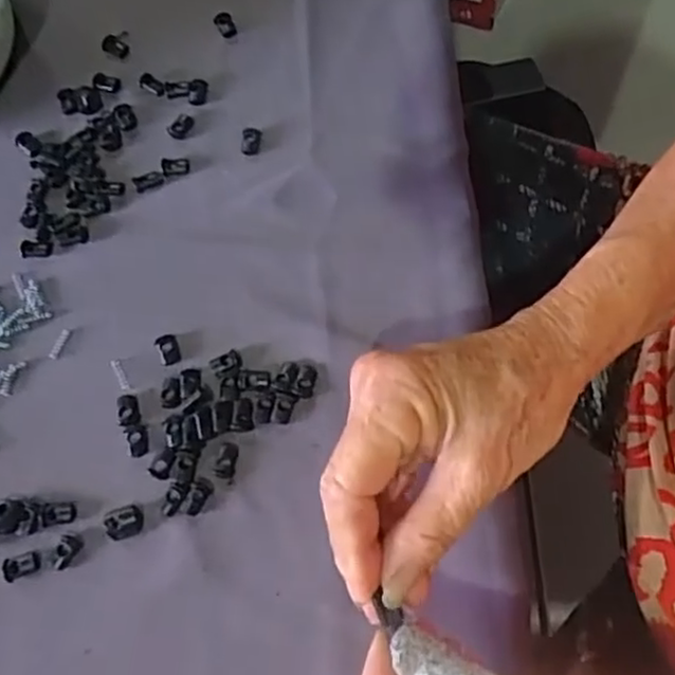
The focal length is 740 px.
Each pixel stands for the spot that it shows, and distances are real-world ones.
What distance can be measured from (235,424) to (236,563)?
0.061 metres

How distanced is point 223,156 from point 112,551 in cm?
20.4

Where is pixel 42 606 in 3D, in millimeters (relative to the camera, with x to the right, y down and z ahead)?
(-127, 116, 334)

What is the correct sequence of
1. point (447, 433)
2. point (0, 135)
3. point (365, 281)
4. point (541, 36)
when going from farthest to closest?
point (541, 36), point (0, 135), point (365, 281), point (447, 433)

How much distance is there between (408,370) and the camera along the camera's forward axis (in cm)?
25.2

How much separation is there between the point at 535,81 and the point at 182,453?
29.63 inches

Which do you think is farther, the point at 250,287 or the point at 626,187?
the point at 626,187

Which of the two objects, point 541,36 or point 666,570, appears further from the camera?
point 541,36

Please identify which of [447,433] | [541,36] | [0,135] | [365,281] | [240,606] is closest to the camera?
[447,433]

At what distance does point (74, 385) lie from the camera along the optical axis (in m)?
0.362

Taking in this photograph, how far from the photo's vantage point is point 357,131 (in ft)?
1.276

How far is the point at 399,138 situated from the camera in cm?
38.6

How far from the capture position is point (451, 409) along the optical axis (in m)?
0.254

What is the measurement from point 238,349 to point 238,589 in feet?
0.355

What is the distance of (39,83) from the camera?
0.424 metres

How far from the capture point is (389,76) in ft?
1.304

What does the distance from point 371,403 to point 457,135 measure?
0.191 meters

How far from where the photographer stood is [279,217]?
1.246ft

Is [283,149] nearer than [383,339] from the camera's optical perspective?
No

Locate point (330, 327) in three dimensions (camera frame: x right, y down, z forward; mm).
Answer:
(-3, -5, 358)

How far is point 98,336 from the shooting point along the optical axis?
368 mm

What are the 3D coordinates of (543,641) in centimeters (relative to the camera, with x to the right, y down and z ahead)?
(11.1, 16.3, 39.9)

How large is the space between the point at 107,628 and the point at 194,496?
0.064 m
